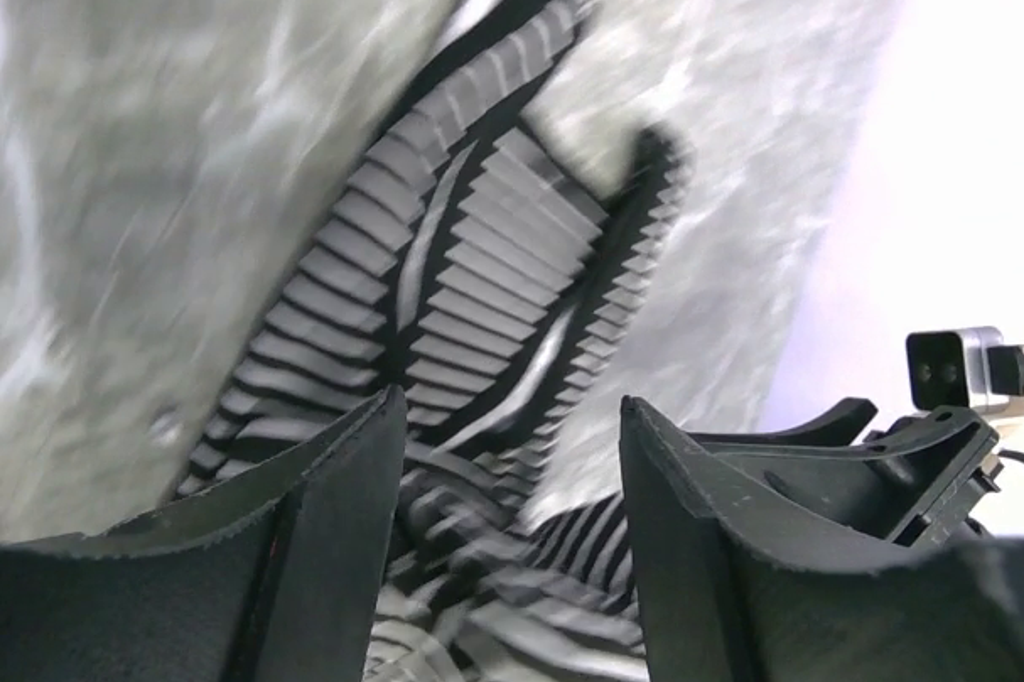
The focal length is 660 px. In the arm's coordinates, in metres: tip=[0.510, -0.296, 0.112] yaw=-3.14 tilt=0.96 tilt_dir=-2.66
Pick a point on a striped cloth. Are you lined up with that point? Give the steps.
Striped cloth: pixel (491, 242)
Spot straight below the gripper: (280, 294)
Offset right in the image: about 0.092 m
Offset up in the image: about -0.010 m, ignoring height (the point only appears above the landing spot because of the viewpoint)
Image right, in the arm's axes = (cos(yaw), sin(yaw)) = (cos(-3.14), sin(-3.14)) = (-1.000, -0.002)
Image up, in the arm's axes = (-sin(yaw), cos(yaw)) = (0.002, -1.000)
Move = offset right * image right + offset up * image up = 0.092 * (-1.000, -0.002) + (-0.010) * (0.002, -1.000) = (-0.092, 0.010) m
New position = tip + move = (0.510, -0.296) + (-0.092, 0.010) = (0.418, -0.286) m
Distance to move = sqrt((-0.092)^2 + 0.010^2) = 0.093 m
Lined up (within 0.02 m)? 0.093 >= 0.02, so no
